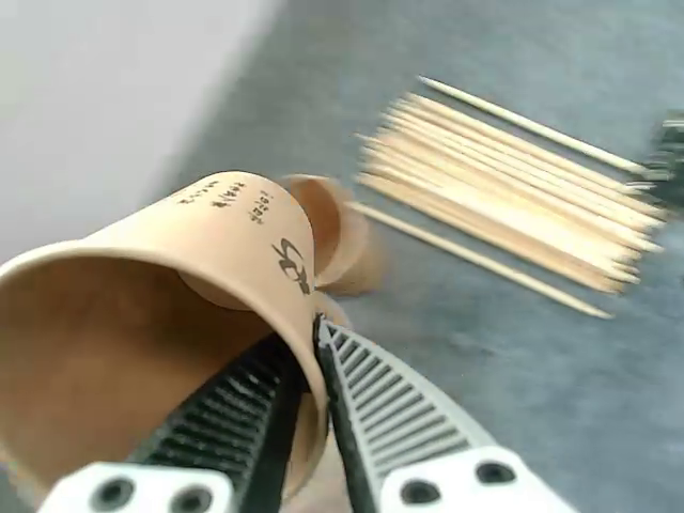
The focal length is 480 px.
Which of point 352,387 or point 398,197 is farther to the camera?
point 398,197

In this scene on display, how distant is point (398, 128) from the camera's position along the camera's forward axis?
39.2 cm

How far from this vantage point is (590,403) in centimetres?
29.5

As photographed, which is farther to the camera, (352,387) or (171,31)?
(171,31)

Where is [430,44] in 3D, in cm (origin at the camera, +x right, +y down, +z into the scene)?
(7.3, -17.3, 39.4)

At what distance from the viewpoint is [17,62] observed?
347 millimetres

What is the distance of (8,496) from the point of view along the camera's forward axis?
0.490m

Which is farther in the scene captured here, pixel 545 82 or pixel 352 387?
pixel 545 82

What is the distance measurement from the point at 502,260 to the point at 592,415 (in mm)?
110

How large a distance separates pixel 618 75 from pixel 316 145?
0.757ft

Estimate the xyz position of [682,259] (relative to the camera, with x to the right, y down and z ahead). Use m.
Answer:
(0.204, 0.001, 0.289)

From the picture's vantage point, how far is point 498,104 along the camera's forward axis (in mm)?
360

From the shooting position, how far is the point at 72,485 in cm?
7.5

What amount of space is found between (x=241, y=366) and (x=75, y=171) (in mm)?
387

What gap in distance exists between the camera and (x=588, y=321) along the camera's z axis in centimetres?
30.2

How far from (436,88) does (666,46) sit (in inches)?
6.09

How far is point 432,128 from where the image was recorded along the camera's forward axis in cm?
37.9
